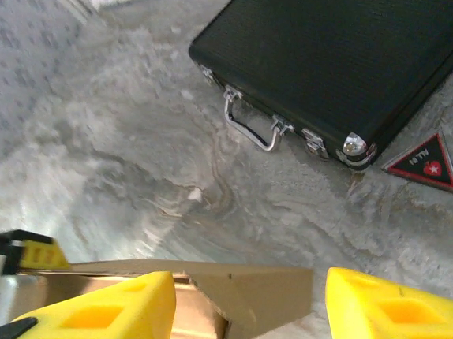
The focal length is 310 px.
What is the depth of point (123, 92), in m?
0.567
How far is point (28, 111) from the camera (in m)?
0.697
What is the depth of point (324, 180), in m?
0.333
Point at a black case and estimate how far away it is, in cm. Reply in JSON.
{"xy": [341, 50], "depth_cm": 31.6}
